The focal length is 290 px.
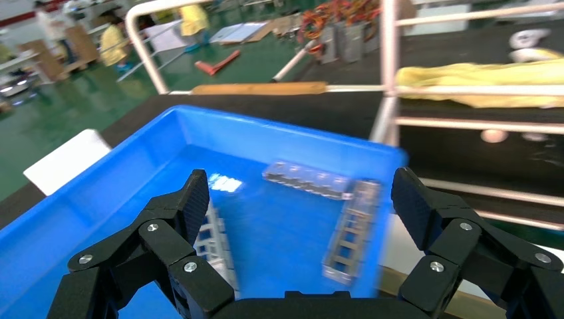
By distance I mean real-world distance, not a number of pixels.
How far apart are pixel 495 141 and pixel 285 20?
470.5 centimetres

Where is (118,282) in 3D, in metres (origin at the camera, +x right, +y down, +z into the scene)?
(-0.057, 0.041, 0.099)

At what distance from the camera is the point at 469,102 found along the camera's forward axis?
2.737ft

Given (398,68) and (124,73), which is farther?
(124,73)

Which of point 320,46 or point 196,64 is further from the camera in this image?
point 196,64

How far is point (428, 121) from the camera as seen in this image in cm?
89.9

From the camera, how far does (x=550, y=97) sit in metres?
0.734

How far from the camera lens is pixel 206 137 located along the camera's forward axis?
475 mm

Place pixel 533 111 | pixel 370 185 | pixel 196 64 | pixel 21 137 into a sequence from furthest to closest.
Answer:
pixel 196 64 > pixel 21 137 > pixel 533 111 > pixel 370 185

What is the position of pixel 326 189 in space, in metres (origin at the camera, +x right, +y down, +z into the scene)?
(0.058, 0.035, 0.378)

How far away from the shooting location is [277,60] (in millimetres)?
3993

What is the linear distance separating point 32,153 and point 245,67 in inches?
102.15

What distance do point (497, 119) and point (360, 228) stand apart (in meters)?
0.727

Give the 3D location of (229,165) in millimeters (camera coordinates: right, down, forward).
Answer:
(-83, 3, 452)

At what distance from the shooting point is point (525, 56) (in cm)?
93.9

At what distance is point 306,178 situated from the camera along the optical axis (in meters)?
0.395

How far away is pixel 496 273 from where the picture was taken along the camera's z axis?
97 millimetres

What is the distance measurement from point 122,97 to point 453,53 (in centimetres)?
388.8

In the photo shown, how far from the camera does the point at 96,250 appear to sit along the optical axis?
0.319ft

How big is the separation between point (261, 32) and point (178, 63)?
153.2 cm

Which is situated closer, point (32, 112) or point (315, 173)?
point (315, 173)

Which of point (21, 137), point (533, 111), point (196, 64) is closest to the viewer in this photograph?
point (533, 111)

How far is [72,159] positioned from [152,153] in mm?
160
